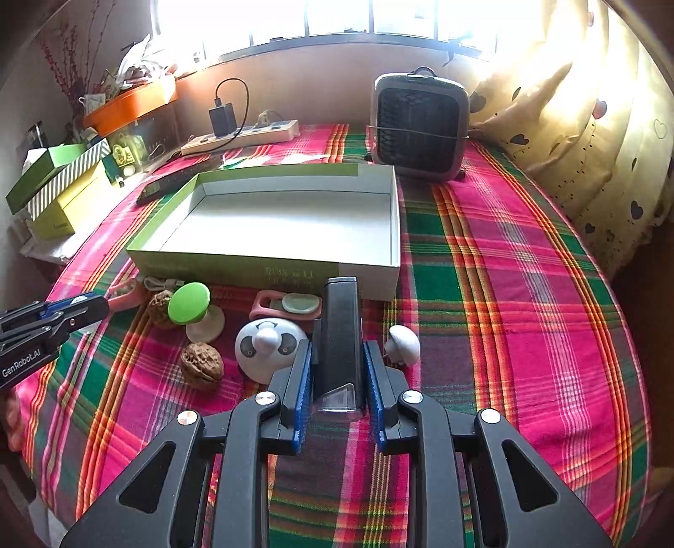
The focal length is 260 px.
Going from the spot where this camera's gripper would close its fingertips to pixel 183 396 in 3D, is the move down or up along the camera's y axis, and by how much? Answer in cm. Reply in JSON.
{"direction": "down", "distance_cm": 3.8}

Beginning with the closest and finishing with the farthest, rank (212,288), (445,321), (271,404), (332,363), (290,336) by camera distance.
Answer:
(271,404), (332,363), (290,336), (445,321), (212,288)

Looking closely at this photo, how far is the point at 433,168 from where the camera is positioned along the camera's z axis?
271 millimetres

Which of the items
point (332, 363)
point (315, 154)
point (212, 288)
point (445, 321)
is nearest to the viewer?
point (332, 363)

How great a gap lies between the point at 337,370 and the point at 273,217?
0.195 metres

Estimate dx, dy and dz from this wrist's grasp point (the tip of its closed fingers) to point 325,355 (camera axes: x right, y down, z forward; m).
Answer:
(-0.005, -0.008, -0.028)

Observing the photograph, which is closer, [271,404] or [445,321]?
[271,404]

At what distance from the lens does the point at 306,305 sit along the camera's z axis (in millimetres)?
155

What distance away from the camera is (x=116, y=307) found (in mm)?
176

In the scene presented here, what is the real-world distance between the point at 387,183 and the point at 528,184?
26.8 centimetres

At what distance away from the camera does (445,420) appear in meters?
0.063

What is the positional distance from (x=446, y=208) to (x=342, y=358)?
8.82 inches

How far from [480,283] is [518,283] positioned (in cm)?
4.1

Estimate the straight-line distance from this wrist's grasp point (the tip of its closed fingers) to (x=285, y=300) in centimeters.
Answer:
4.9

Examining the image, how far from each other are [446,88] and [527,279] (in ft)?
0.703

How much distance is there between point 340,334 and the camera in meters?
0.107

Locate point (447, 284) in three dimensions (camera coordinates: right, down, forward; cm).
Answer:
(8.6, 0.1, 18.7)

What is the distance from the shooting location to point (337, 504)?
9.7 cm

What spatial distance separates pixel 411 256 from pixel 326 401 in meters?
0.151

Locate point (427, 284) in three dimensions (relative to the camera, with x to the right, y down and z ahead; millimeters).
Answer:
(70, 1, 189)

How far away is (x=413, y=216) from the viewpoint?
0.246 metres

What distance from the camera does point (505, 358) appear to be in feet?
0.468

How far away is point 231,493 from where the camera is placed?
0.129ft

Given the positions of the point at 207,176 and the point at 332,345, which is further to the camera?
the point at 207,176

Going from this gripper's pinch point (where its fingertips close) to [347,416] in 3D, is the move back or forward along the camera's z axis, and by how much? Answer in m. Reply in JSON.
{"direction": "back", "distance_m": 0.039}

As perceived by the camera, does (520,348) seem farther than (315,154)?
No

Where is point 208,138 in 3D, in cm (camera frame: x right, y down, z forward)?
(-26.8, -30.6, 44.2)
